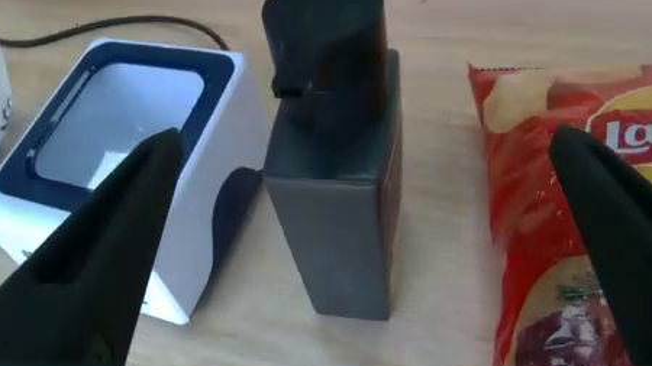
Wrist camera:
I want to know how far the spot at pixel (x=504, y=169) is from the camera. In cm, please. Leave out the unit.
20.0

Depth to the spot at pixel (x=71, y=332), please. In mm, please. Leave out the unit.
68

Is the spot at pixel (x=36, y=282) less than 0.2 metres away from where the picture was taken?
yes

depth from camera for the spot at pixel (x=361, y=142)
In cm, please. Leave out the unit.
12.8

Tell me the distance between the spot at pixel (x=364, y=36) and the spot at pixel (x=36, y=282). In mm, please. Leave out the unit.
80

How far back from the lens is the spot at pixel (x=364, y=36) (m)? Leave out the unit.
0.107

